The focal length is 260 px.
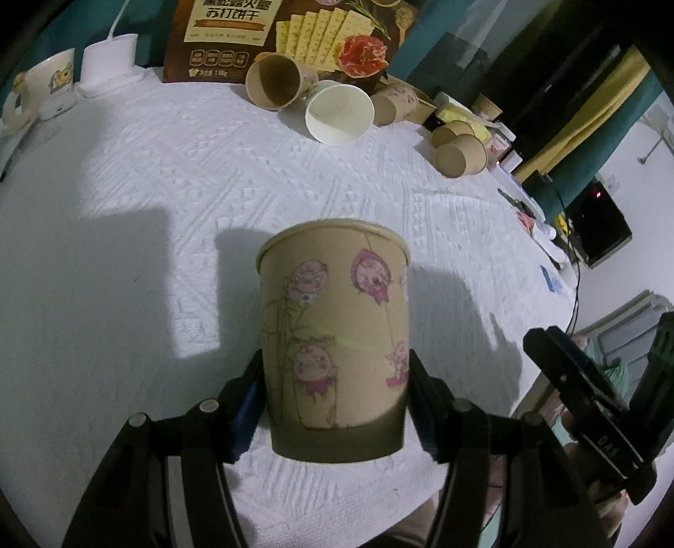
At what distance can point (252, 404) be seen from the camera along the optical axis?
84 mm

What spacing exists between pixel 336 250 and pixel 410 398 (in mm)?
63

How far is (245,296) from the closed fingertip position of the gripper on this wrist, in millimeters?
58

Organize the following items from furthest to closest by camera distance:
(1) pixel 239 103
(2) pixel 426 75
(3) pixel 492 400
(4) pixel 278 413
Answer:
1. (2) pixel 426 75
2. (1) pixel 239 103
3. (3) pixel 492 400
4. (4) pixel 278 413

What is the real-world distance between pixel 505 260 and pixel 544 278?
0.15 m

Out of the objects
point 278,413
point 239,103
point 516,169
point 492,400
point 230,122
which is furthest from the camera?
point 516,169

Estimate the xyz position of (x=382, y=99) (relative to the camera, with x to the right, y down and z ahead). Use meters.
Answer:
(0.071, -0.273, 0.299)

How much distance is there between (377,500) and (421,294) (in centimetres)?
15.1

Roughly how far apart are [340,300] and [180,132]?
0.23m

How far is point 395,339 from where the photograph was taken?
0.09 metres

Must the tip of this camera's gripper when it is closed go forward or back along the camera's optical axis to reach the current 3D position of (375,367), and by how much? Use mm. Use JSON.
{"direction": "back", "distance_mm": 48}

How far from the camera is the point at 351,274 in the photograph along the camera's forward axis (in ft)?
0.29

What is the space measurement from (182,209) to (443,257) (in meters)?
0.23

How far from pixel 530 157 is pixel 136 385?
3.999 ft

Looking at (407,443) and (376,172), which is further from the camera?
(376,172)

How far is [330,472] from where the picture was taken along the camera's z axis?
110 mm

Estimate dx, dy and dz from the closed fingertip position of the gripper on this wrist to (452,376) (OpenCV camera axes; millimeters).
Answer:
(89, 32, 41)

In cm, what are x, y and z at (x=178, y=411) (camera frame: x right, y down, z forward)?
(-7.3, 5.8, 9.6)

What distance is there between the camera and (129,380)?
9.0 centimetres

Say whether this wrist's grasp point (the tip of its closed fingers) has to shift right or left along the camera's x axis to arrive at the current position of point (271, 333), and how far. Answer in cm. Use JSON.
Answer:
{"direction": "left", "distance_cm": 2.3}

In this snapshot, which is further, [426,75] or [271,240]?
[426,75]

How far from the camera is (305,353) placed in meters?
0.08

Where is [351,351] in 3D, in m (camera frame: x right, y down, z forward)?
(0.005, 0.021, 0.082)

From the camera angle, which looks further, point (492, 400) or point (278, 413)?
point (492, 400)

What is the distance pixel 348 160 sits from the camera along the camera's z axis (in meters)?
0.25

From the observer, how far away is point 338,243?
9.1 cm

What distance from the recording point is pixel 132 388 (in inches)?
3.52
